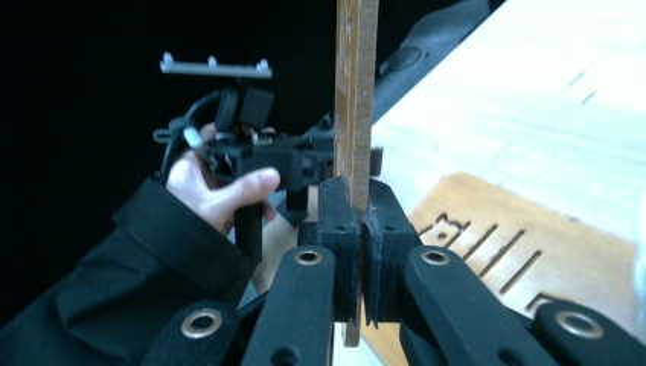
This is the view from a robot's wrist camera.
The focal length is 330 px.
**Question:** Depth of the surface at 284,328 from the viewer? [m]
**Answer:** ~0.051 metres

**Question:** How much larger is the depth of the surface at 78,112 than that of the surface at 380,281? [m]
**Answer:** ~0.844 metres

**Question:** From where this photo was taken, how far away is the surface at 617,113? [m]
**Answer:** ~0.232 metres

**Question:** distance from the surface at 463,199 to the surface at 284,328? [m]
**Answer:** ~0.222 metres

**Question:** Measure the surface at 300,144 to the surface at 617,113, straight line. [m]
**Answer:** ~0.240 metres

